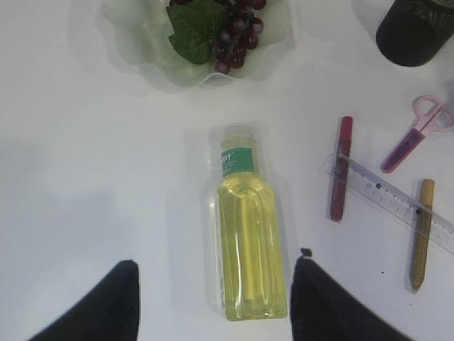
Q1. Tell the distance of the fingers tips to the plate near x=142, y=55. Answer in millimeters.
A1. 418 mm.

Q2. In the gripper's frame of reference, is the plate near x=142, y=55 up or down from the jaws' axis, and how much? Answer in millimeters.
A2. 39 mm up.

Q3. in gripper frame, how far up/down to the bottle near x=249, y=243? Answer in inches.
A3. 5.2 in down.

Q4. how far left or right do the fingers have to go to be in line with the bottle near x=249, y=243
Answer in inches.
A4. 1.5 in to the right.

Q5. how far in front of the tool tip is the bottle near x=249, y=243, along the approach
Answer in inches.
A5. 10.0 in.

